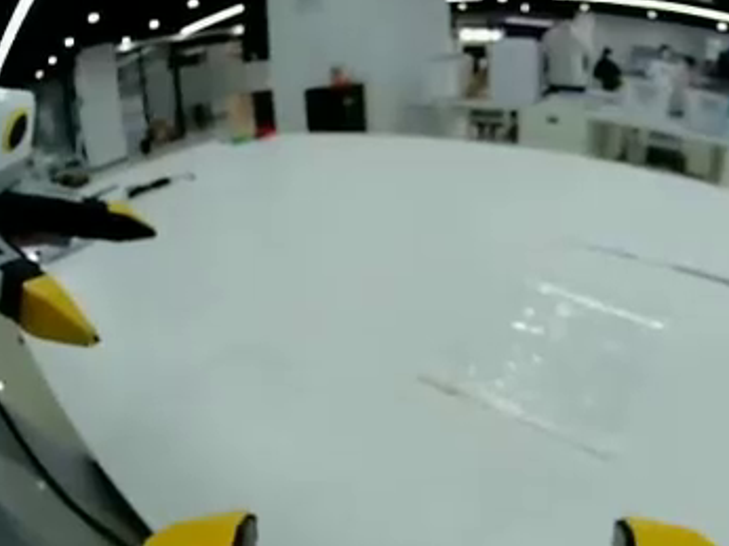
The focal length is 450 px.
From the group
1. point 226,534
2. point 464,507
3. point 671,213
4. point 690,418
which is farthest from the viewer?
point 671,213

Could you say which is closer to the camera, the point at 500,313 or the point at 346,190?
the point at 500,313

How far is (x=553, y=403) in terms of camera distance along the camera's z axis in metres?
0.306

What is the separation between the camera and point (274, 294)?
19.82 inches

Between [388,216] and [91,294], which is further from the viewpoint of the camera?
[388,216]

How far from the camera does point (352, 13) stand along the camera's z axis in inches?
103.10

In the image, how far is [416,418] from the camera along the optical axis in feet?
1.023

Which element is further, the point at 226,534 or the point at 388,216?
the point at 388,216

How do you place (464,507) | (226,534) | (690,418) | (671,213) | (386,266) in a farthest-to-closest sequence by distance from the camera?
(671,213) > (386,266) > (690,418) > (464,507) > (226,534)

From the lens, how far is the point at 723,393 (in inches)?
10.87

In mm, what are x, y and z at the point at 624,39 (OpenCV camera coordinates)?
(3190, -3122, 4457)

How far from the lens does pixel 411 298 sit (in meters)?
0.469

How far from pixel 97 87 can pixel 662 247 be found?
6.165 m

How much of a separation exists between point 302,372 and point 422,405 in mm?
111

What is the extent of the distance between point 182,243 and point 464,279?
1.515 ft

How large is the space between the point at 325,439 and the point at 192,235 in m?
0.525

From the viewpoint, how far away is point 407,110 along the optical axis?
2.948 m

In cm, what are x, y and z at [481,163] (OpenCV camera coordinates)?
(27.0, -26.2, 100.7)

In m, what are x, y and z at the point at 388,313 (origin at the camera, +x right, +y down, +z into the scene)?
(0.024, 0.040, 0.446)

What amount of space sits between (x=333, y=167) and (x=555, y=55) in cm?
338.7

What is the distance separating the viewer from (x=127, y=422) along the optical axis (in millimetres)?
328

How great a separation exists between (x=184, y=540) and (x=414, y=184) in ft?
2.699

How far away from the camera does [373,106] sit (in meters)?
2.820
